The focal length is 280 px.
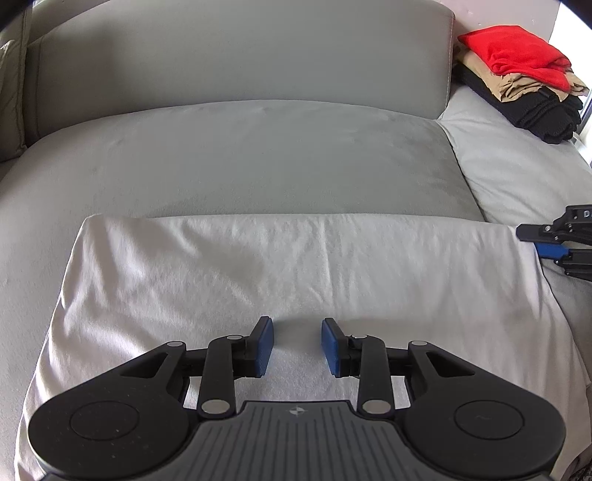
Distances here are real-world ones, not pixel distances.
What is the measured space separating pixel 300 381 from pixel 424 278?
0.403ft

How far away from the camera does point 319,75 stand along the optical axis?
1.242 ft

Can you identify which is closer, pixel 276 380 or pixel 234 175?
pixel 276 380

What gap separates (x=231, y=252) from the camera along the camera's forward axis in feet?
0.67

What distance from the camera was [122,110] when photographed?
0.39 m

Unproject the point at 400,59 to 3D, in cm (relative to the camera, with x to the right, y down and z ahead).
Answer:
(17.2, -34.6, 35.4)

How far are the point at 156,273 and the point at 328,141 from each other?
240 millimetres

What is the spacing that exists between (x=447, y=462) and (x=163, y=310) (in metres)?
0.18

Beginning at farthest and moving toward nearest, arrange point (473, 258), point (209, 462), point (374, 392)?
point (473, 258) > point (374, 392) > point (209, 462)

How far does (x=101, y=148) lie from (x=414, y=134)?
17.94 inches

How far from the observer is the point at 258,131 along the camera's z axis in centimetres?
31.4

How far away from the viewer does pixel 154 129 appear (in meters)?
0.32

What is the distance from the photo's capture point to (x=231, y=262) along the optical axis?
198 mm

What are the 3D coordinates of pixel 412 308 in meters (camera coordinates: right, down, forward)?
(0.080, 0.032, 0.181)

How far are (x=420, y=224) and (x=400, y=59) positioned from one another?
0.34m

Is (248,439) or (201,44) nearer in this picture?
(248,439)

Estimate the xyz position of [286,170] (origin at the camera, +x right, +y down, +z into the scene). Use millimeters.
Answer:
(-13, -94, 271)

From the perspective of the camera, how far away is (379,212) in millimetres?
246

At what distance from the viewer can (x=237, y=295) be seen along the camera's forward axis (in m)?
0.18

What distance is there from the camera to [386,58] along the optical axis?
355mm

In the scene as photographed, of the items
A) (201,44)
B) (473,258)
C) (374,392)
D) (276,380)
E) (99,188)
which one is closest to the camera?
(374,392)

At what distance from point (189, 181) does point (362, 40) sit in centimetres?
36.7
